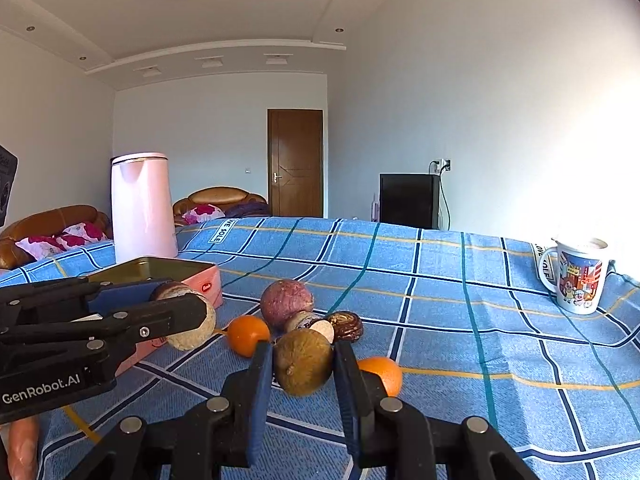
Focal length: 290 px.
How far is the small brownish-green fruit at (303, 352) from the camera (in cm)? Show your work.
True size ≈ 2.8 cm
Opposite edges: (303, 328), (303, 395)
Size in the image = 395 − 328 = 67 px
Depth = focal length × true size ÷ size in the image = 290 × 2.8 ÷ 67 = 12.1 cm
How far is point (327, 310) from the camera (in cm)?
31.7
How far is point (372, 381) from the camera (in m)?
0.092
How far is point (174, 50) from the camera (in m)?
2.693
